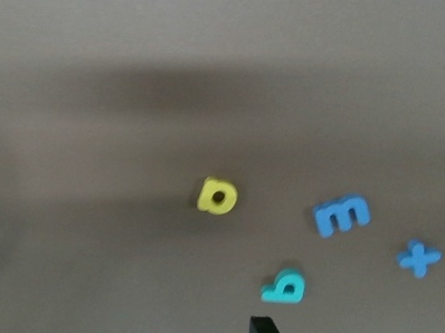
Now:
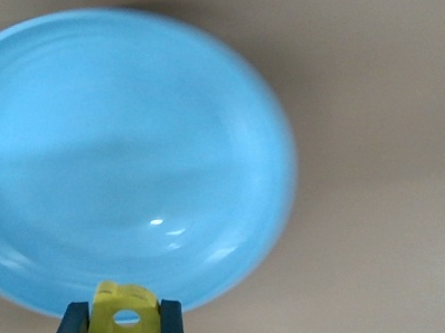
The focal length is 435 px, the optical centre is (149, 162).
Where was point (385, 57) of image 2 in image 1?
[58, 126]
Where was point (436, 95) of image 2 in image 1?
[106, 164]
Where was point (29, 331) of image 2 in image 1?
out of view
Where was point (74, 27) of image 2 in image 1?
out of view
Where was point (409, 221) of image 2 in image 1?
[108, 272]
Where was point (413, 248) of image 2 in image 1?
[116, 298]
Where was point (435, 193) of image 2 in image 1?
[125, 249]
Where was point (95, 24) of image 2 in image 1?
out of view
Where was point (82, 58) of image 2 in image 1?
out of view
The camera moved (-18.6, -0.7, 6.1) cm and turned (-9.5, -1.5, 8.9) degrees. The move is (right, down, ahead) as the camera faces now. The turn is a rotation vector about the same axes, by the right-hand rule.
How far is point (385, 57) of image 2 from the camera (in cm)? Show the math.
Match in image 1: (58, 126)
Lens distortion: small
Without the rotation = (58, 126) rotated by (9.5, 1.5, -8.9) degrees = (57, 67)
Parallax in x = 57 - 385 = -328 px
Pixels from centre = 57 - 149 = -92 px
Depth = (focal length * move right - pixels from centre * move ahead) / parallax = (435 * (-18.6) - (-92) * 6.1) / (-328) = (-8091 - (-561.2)) / (-328) = -7529.8 / (-328) = 23.0 cm
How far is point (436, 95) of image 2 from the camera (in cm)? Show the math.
Match in image 1: (106, 164)
Lens distortion: small
Without the rotation = (106, 164) rotated by (9.5, 1.5, -8.9) degrees = (112, 97)
Parallax in x = 112 - 436 = -324 px
Pixels from centre = 112 - 149 = -37 px
Depth = (focal length * move right - pixels from centre * move ahead) / parallax = (435 * (-18.6) - (-37) * 6.1) / (-324) = (-8091 - (-225.7)) / (-324) = -7865.3 / (-324) = 24.3 cm
